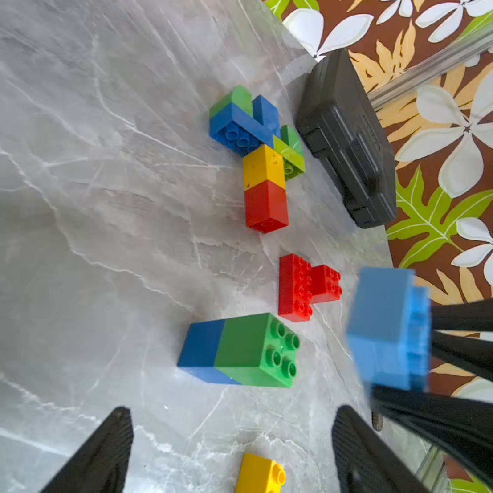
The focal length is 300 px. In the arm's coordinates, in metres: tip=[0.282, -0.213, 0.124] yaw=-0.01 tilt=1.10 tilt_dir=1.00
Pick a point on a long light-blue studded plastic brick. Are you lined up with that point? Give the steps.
Long light-blue studded plastic brick: pixel (390, 316)
Going straight down, the gripper lands at: (86, 409)
Offset right in the picture ≈ 0.038 m
Offset up in the picture ≈ 0.032 m
Picture right, in the arm's axes = (cos(yaw), sin(yaw)) = (cos(-0.01), sin(-0.01)) = (1.000, -0.010)
Picture up, in the arm's axes = (-sin(yaw), cos(yaw)) = (0.010, 1.000)
Move = offset right × picture right + offset up × picture up = 0.038 × (1.000, -0.010) + 0.032 × (0.010, 1.000) = (0.038, 0.032) m
Target = tip + move = (0.282, -0.213) + (0.038, 0.032) = (0.320, -0.181) m
Length of the move = √(0.038² + 0.032²) = 0.050 m
Lined up (within 0.02 m)? 0.050 ≥ 0.02, so no
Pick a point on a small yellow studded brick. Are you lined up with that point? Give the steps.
Small yellow studded brick: pixel (262, 474)
Going straight down, the gripper lands at: (86, 409)
Offset right in the picture ≈ 0.127 m
Offset up in the picture ≈ -0.046 m
Picture right, in the arm's axes = (cos(yaw), sin(yaw)) = (cos(-0.01), sin(-0.01)) = (1.000, -0.010)
Picture up, in the arm's axes = (-sin(yaw), cos(yaw)) = (0.010, 1.000)
Move = offset right × picture right + offset up × picture up = 0.127 × (1.000, -0.010) + (-0.046) × (0.010, 1.000) = (0.127, -0.047) m
Target = tip + move = (0.282, -0.213) + (0.127, -0.047) = (0.409, -0.260) m
Length of the move = √(0.127² + (-0.047)²) = 0.135 m
Lined up (within 0.02 m)? 0.135 ≥ 0.02, so no
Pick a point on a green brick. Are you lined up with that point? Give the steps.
Green brick: pixel (256, 353)
Going straight down, the gripper lands at: (86, 409)
Offset right in the picture ≈ 0.060 m
Offset up in the picture ≈ 0.027 m
Picture right, in the arm's axes = (cos(yaw), sin(yaw)) = (cos(-0.01), sin(-0.01)) = (1.000, -0.010)
Picture up, in the arm's axes = (-sin(yaw), cos(yaw)) = (0.010, 1.000)
Move = offset right × picture right + offset up × picture up = 0.060 × (1.000, -0.010) + 0.027 × (0.010, 1.000) = (0.060, 0.026) m
Target = tip + move = (0.282, -0.213) + (0.060, 0.026) = (0.342, -0.187) m
Length of the move = √(0.060² + 0.026²) = 0.065 m
Lined up (within 0.02 m)? 0.065 ≥ 0.02, so no
